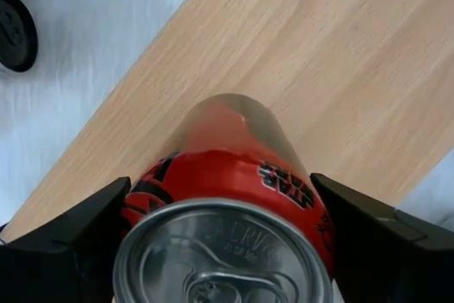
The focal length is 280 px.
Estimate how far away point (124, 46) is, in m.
0.228
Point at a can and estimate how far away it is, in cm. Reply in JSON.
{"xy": [229, 241], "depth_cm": 6.7}
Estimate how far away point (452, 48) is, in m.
0.174
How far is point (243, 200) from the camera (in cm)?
6.7
